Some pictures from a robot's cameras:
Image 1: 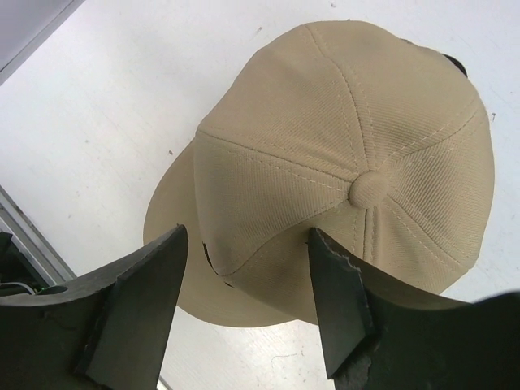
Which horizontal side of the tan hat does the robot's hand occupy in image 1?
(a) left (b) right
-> a
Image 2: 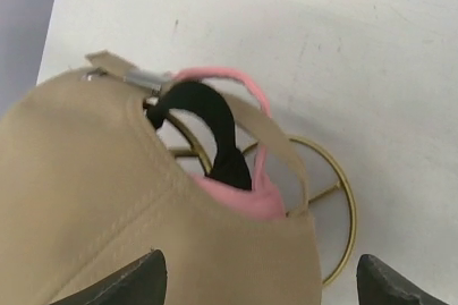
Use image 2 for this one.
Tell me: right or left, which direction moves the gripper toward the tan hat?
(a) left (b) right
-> a
